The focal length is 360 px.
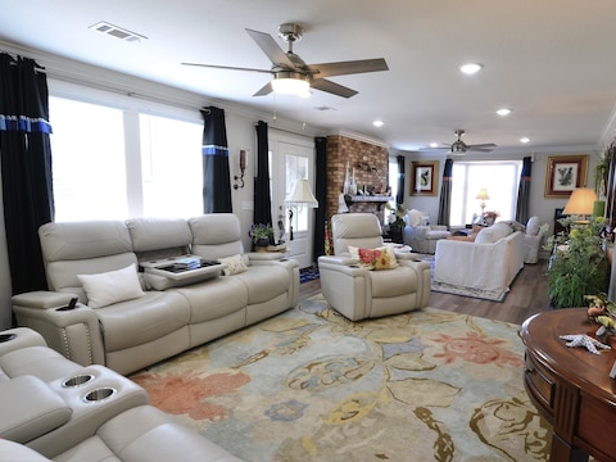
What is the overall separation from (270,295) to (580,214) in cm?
399

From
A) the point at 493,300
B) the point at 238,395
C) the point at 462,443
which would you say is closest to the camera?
the point at 462,443

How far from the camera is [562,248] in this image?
12.5 feet

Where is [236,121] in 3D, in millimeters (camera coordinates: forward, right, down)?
(4852, -947, -1470)

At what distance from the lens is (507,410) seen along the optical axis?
2.20m

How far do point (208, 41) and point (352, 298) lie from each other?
256cm

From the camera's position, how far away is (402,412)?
2.20m

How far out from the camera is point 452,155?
9.01 meters

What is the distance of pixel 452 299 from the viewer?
449 cm

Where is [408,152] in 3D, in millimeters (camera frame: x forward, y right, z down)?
(9571, 2720, -2121)

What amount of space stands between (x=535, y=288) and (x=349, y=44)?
4.40 metres

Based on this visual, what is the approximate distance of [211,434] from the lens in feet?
6.74

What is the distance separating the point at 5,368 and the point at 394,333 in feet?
9.26

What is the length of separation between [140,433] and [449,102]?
14.0 ft

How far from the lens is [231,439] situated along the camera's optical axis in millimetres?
2011

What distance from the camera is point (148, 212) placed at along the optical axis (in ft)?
13.2

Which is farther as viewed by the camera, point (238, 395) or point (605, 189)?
point (605, 189)

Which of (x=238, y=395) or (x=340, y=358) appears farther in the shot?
(x=340, y=358)

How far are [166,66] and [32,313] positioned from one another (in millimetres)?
2247

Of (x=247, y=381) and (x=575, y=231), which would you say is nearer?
(x=247, y=381)

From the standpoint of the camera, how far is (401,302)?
3850 mm

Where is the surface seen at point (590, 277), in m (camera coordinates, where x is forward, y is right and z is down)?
(3.33, 2.70, 0.45)

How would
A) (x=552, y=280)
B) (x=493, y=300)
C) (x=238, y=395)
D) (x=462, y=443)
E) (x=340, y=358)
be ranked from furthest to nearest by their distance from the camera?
(x=493, y=300)
(x=552, y=280)
(x=340, y=358)
(x=238, y=395)
(x=462, y=443)
